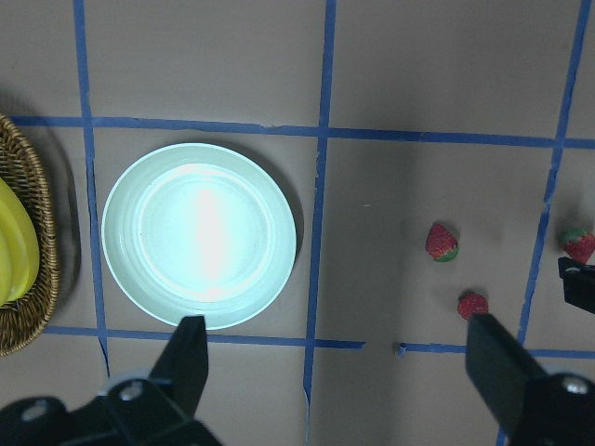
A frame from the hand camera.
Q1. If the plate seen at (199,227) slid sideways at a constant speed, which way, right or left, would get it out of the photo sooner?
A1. left

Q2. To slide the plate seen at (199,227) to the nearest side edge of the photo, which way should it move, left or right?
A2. left

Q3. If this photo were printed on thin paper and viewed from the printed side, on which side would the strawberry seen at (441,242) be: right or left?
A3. right

